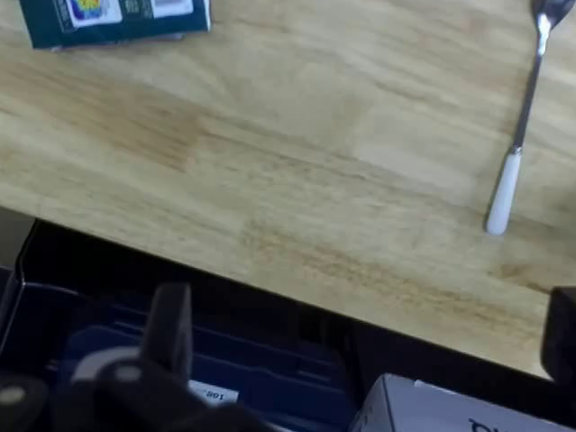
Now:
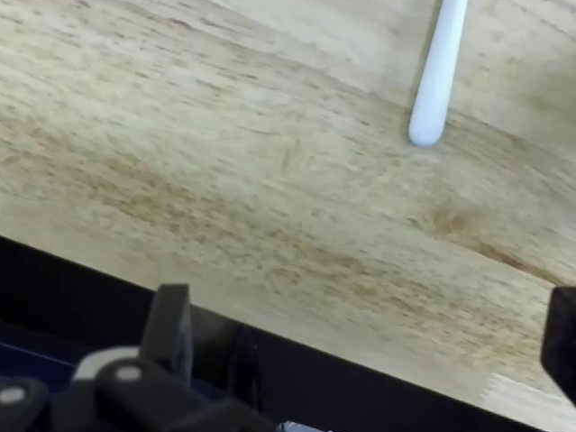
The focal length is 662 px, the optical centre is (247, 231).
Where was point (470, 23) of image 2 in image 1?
[521, 171]
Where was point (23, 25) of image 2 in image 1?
[273, 181]
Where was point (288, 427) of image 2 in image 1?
[386, 377]
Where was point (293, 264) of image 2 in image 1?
[417, 297]
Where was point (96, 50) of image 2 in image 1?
[312, 191]
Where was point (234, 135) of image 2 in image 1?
[386, 231]
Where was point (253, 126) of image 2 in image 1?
[397, 226]
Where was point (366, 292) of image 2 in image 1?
[460, 311]
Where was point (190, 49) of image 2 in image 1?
[363, 189]
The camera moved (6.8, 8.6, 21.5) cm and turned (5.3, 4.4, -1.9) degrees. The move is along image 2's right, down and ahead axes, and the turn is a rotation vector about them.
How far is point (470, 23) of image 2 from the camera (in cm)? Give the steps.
In image 1: (521, 171)
Lens distortion: small
Corrected for the turn = (521, 171) rotated by (-5.3, -4.4, 1.9) degrees = (463, 241)
Parallax in y = 241 - 23 = 218 px
Pixels from centre = 241 - 231 = 10 px
Depth = (focal length × move down - pixels from centre × move ahead) / parallax = (662 × 8.6 - 10 × 21.5) / 218 = (5693.2 - 215) / 218 = 5478.2 / 218 = 25.1 cm
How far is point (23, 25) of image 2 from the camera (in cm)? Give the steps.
In image 1: (273, 181)
Lens distortion: small
Corrected for the turn = (273, 181) rotated by (-5.3, -4.4, 1.9) degrees = (223, 242)
Parallax in y = 242 - 25 = 217 px
Pixels from centre = 242 - 231 = 11 px
Depth = (focal length × move down - pixels from centre × move ahead) / parallax = (662 × 8.6 - 11 × 21.5) / 217 = (5693.2 - 236.5) / 217 = 5456.7 / 217 = 25.1 cm
